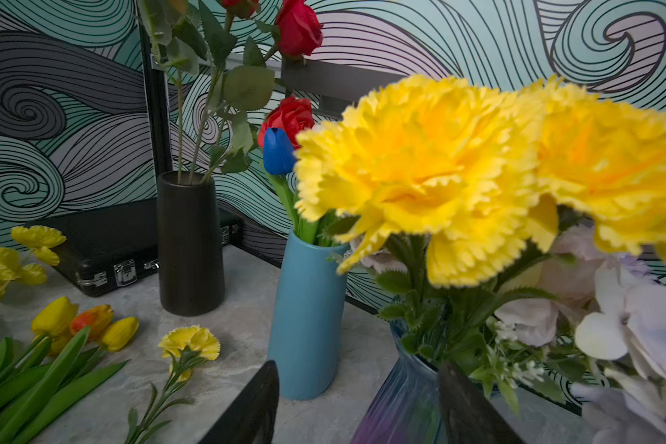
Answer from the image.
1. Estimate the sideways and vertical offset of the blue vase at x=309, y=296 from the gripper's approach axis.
0.05 m left / 0.11 m down
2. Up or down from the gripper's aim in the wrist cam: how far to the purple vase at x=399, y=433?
0.15 m down
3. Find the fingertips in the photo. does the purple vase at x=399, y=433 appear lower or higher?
lower
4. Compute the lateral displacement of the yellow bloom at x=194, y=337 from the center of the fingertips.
0.22 m left
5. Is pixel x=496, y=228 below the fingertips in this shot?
no
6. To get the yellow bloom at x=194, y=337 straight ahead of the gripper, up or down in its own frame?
down
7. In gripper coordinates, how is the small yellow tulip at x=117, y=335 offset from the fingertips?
0.33 m left / 0.19 m down / 0.19 m forward
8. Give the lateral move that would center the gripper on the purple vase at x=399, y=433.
0.04 m right
